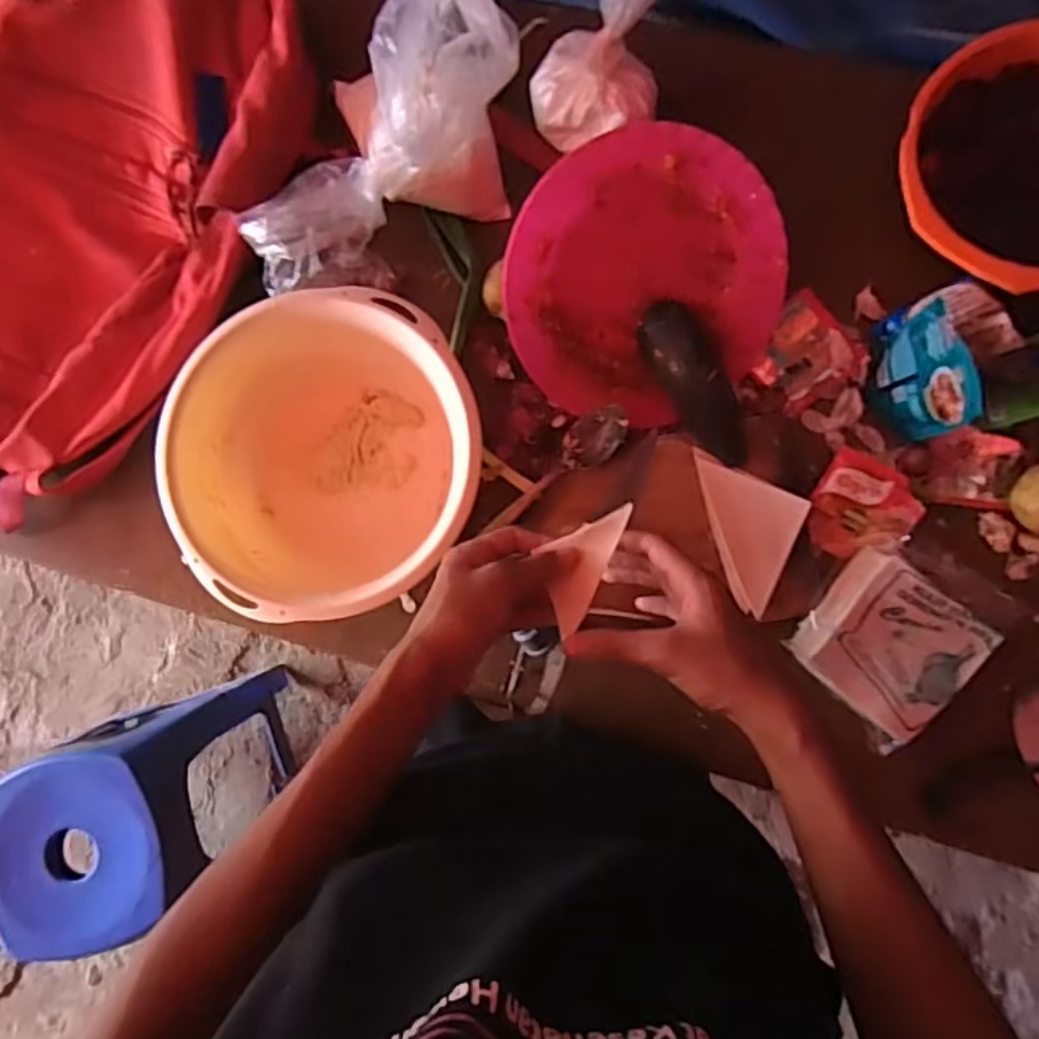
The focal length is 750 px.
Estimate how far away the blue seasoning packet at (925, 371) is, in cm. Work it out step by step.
Endpoints: (923, 301), (923, 442)
Real size ~ 10.5 cm
Apparent size = 442 - 301 = 141 px
Depth = focal length * real size / apparent size = 750 * 10.5 / 141 = 55.9 cm
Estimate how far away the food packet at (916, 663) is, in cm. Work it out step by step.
Endpoints: (968, 570), (844, 705)
Real size ~ 14.1 cm
Apparent size = sqrt((968 - 844)**2 + (705 - 570)**2) = 183 px
Depth = focal length * real size / apparent size = 750 * 14.1 / 183 = 57.8 cm
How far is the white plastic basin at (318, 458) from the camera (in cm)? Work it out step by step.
Endpoints: (318, 290), (318, 623)
Real size ~ 27.3 cm
Apparent size = 623 - 290 = 333 px
Depth = focal length * real size / apparent size = 750 * 27.3 / 333 = 61.5 cm
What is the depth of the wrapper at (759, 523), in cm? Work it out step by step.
Endpoints: (693, 454), (810, 508)
Real size ~ 10.4 cm
Apparent size = sqrt((810 - 693)**2 + (508 - 454)**2) = 129 px
Depth = focal length * real size / apparent size = 750 * 10.4 / 129 = 60.5 cm
